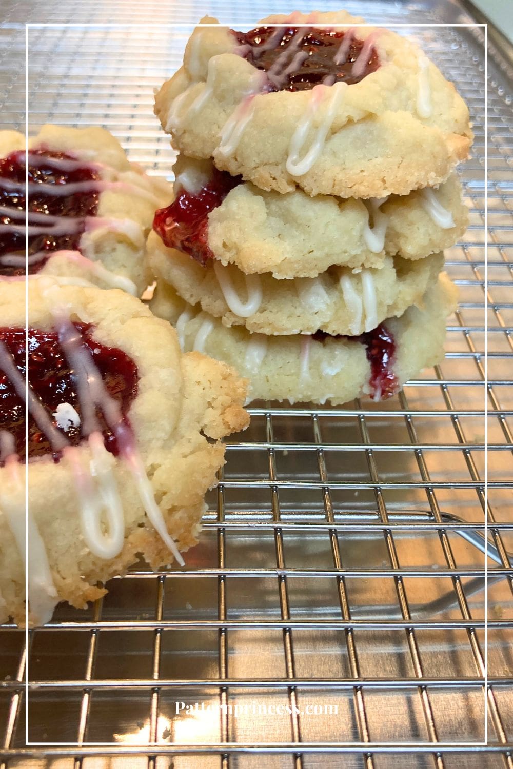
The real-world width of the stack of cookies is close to 6.2 centimeters.
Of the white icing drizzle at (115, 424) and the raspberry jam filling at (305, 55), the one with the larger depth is the raspberry jam filling.
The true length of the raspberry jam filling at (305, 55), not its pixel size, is 2.9 centimeters.
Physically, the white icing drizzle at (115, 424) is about 4.9 centimeters in length.
